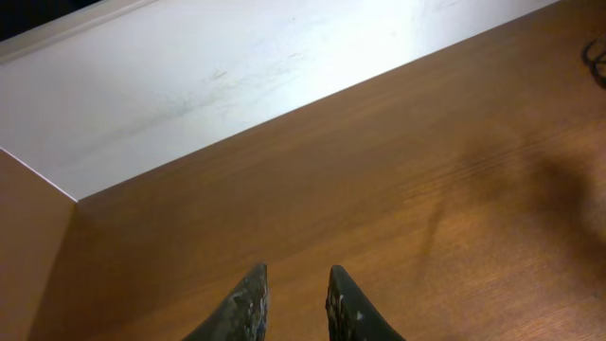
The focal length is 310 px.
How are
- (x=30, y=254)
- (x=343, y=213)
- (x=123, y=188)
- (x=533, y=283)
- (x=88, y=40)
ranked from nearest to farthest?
1. (x=533, y=283)
2. (x=343, y=213)
3. (x=88, y=40)
4. (x=30, y=254)
5. (x=123, y=188)

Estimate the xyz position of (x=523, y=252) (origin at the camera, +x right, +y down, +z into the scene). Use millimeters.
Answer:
(321, 119, 446)

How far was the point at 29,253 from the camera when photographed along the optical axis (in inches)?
25.92

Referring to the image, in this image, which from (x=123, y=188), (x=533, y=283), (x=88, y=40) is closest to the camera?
(x=533, y=283)

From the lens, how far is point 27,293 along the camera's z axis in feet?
2.035

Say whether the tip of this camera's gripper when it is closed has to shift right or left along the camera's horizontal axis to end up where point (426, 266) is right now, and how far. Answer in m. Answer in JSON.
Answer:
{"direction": "right", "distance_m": 0.190}

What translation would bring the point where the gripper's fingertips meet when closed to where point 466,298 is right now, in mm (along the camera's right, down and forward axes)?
(228, 144, 330)

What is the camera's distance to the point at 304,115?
0.829 meters

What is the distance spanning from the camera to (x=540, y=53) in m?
0.739

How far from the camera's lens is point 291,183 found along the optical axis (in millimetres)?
671

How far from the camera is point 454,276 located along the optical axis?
1.475 ft

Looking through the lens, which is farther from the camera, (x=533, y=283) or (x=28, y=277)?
(x=28, y=277)

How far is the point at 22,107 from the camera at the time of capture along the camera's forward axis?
663 millimetres

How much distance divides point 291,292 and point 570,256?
0.409 metres

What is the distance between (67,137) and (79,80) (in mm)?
156

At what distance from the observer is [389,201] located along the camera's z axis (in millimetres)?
570

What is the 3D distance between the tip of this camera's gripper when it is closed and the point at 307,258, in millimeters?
457

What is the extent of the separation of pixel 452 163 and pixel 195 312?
54.1cm

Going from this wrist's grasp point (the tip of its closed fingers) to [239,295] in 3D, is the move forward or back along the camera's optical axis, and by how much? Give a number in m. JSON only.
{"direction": "back", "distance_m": 0.024}

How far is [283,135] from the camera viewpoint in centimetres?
79.2

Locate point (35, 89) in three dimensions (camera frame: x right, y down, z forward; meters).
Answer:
(-0.571, -0.174, 0.648)

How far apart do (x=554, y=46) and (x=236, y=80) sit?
782mm

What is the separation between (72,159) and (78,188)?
100 millimetres

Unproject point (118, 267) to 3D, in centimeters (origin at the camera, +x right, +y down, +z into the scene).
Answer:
(-38.9, 20.3, 64.2)

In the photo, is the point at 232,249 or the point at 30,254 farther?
the point at 30,254

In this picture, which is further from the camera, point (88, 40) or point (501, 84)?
point (501, 84)

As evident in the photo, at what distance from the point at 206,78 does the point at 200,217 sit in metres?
0.330
